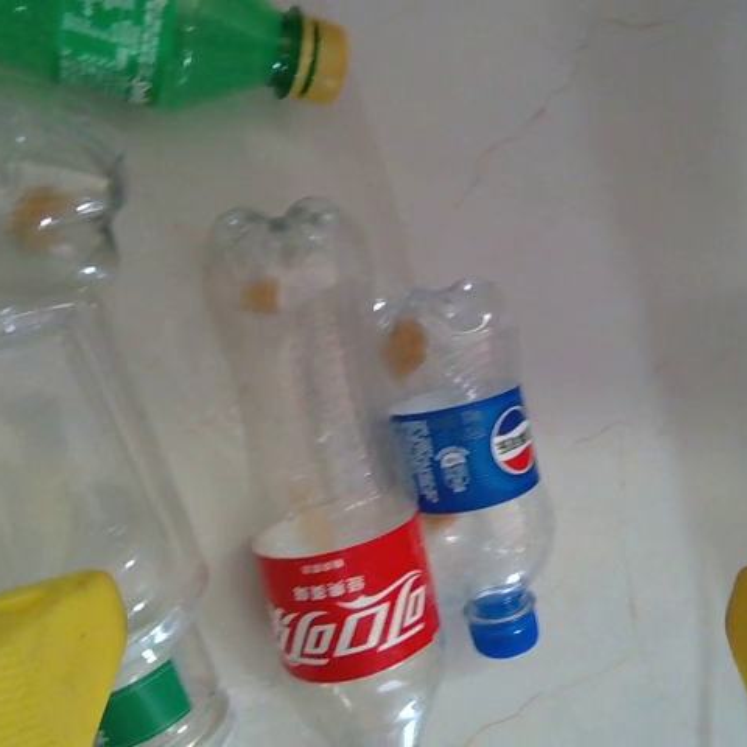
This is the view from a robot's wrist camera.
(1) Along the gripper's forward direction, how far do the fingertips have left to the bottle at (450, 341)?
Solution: about 15.2 centimeters
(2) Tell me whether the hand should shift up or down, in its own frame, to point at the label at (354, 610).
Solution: down
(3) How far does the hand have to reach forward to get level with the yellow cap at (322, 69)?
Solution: about 17.9 centimeters
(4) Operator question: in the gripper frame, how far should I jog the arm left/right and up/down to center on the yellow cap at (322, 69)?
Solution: left by 3.6 centimeters; up by 7.6 centimeters
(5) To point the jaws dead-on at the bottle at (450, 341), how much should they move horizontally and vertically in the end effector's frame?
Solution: right by 1.1 centimeters; down by 2.1 centimeters
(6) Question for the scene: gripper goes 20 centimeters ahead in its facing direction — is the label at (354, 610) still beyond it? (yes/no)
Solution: no
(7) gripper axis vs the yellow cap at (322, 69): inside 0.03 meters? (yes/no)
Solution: no
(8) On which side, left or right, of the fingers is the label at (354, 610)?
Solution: left
